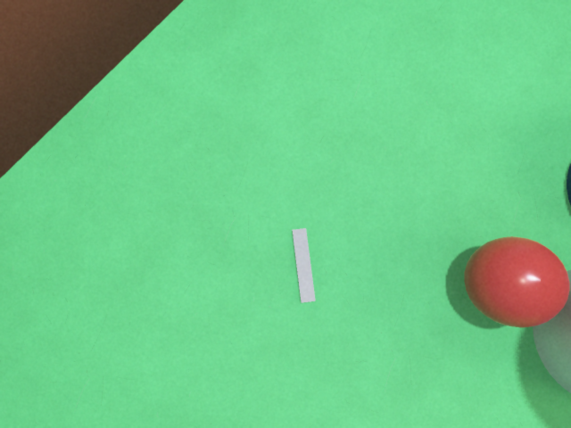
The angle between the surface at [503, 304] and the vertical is 38°.
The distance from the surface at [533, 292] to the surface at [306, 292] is 16.1 centimetres.
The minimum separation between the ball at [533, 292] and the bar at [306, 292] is 11.8 centimetres.
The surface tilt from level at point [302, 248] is 0°.
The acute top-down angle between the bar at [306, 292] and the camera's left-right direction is 83°.
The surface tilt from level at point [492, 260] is 57°.
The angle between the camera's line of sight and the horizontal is 79°.
